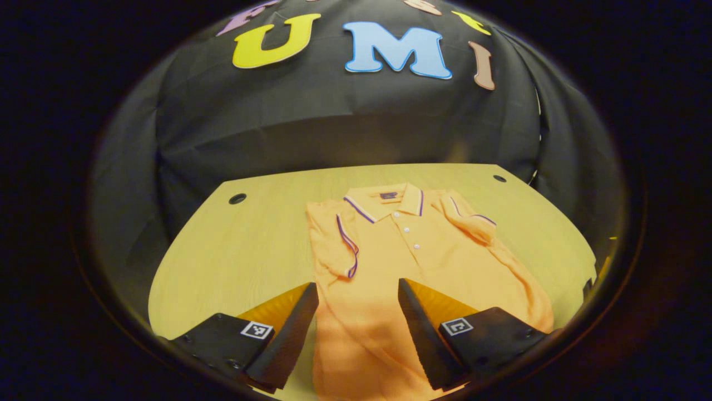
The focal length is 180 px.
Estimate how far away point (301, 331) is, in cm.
8.5
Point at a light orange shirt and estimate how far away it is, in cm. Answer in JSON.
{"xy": [396, 231], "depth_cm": 30.6}
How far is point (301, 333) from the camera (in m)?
0.08
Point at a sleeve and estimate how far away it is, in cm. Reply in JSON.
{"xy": [332, 233], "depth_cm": 29.4}
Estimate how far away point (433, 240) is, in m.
0.28
